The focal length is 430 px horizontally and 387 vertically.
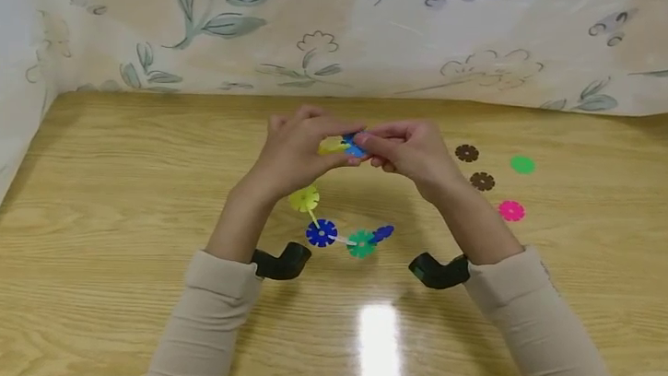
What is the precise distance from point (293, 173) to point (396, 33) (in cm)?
23.0

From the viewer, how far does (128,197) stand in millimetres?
578

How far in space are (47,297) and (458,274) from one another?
0.47 meters

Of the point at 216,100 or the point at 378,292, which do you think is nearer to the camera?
the point at 378,292

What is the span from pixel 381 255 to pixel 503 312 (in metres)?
0.19

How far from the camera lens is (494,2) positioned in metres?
0.45

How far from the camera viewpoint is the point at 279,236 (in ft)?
1.80

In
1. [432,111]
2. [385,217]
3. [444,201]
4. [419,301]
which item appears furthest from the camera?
[432,111]

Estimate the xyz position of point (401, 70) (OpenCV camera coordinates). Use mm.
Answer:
(86, -165, 545)

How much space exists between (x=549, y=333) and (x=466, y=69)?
0.35 metres

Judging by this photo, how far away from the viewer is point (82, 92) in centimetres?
69.2

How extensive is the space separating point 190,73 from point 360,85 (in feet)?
0.76

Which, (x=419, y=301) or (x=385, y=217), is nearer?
(x=419, y=301)

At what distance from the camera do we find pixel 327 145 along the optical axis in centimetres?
45.1

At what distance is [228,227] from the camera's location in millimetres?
377

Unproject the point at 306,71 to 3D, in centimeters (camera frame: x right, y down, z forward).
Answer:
(-3.5, -16.5, 55.1)

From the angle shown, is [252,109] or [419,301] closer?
[419,301]

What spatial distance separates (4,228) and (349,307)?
1.491 feet

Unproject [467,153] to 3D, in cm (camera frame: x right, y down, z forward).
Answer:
(19.2, -5.6, 62.3)

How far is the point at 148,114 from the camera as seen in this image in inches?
26.28

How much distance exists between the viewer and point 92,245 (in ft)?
1.80

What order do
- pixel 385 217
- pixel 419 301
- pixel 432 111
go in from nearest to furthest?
pixel 419 301 → pixel 385 217 → pixel 432 111

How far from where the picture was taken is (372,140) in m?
0.44
